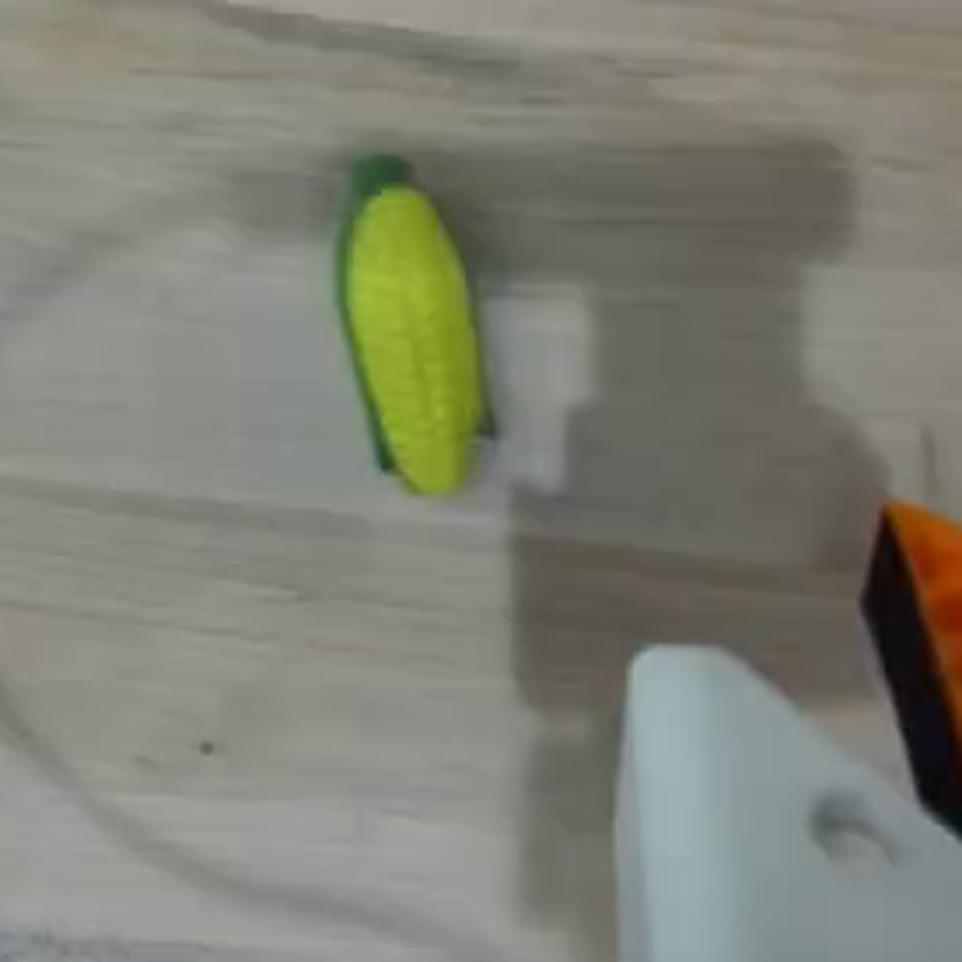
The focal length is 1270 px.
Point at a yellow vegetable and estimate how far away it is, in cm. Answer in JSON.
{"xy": [404, 281], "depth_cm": 33.6}
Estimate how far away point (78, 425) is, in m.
0.37
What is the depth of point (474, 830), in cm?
38.4
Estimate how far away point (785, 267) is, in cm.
38.4
